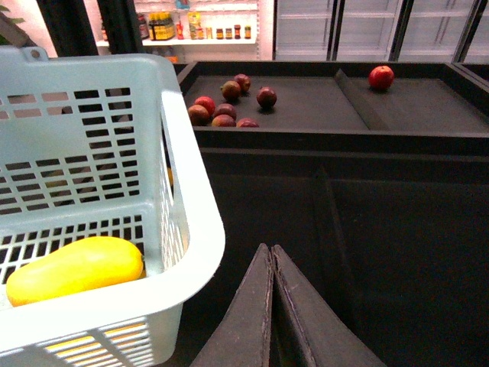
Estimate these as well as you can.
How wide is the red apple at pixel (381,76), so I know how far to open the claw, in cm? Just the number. 9.9
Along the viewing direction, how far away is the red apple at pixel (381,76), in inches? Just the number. 49.4
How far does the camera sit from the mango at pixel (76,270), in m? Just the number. 0.280
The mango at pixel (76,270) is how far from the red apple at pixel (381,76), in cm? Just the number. 132.9
